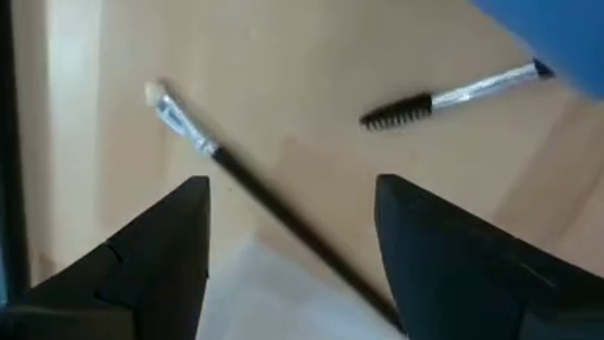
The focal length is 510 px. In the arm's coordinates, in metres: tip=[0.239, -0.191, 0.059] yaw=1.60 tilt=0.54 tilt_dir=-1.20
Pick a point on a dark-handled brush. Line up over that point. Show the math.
Dark-handled brush: at (273, 206)
Where the gripper would land: (393, 80)
Offset right in the picture ≈ -0.039 m
Offset up in the picture ≈ -0.064 m
Picture right, in the arm's axes = (cos(yaw), sin(yaw)) = (cos(1.60), sin(1.60)) = (-0.029, 1.000)
Picture up, in the arm's axes = (-sin(yaw), cos(yaw)) = (-1.000, -0.029)
Move = offset right * picture right + offset up * picture up = -0.039 * (-0.029, 1.000) + (-0.064) * (-1.000, -0.029) = (0.065, -0.037) m
New position = tip + move = (0.239, -0.191) + (0.065, -0.037) = (0.304, -0.228) m
Distance to move = sqrt(0.065^2 + (-0.037)^2) = 0.075 m
Lined up already (within 0.02 m)? 0.075 >= 0.02, so no
